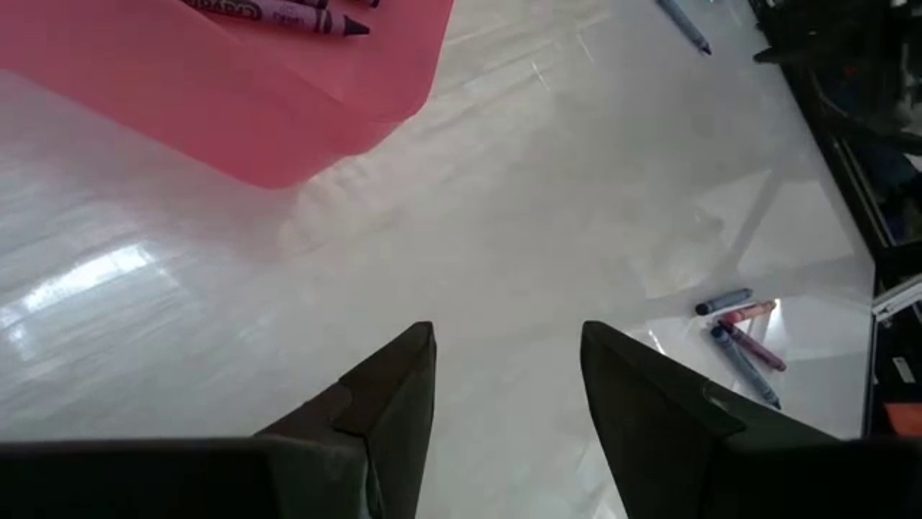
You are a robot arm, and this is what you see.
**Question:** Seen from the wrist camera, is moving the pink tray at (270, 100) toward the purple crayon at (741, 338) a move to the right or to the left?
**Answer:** Right.

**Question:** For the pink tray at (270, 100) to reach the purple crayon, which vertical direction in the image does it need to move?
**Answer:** Down.

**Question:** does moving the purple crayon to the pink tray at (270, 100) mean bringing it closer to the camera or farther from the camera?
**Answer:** Closer.

